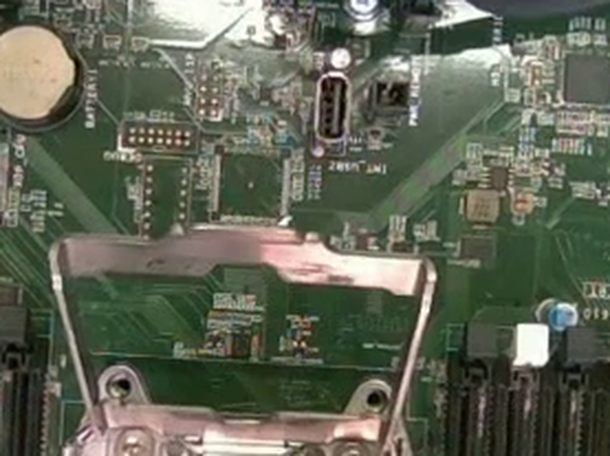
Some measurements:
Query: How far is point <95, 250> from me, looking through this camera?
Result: 18.9 cm
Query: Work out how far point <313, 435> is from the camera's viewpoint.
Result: 18.5 cm
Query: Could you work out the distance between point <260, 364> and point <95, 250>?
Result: 4.3 cm
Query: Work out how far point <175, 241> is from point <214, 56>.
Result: 4.2 cm
